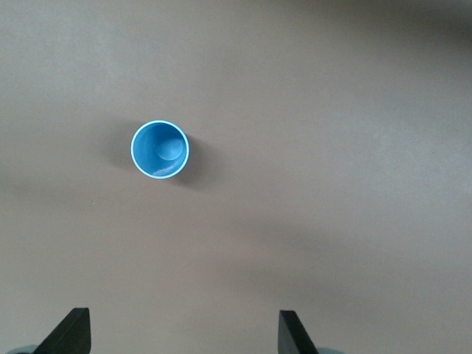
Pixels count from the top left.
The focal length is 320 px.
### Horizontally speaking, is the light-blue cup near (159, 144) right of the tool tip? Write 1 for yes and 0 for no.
0

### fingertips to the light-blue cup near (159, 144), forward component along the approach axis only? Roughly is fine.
15in

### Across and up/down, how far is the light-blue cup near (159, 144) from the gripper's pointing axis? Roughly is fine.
left: 3in and up: 4in

